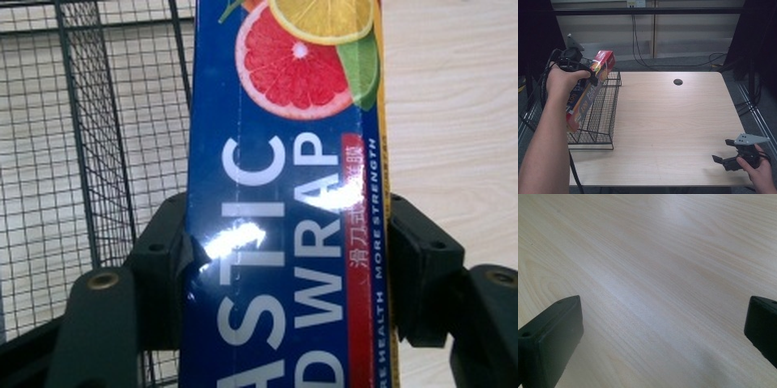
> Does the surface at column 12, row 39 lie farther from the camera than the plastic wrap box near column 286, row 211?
Yes.
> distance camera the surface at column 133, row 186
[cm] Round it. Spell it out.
Thirty-three centimetres.
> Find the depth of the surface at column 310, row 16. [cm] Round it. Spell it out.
Nine centimetres.
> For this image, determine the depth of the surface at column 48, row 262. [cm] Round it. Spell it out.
Thirty-one centimetres.
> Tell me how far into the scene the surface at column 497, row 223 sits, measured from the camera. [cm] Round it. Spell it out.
Forty centimetres.
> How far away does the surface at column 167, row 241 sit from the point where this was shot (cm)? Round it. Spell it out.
Seven centimetres.
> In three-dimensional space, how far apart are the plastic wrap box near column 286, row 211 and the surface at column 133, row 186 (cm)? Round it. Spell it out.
Twenty-eight centimetres.
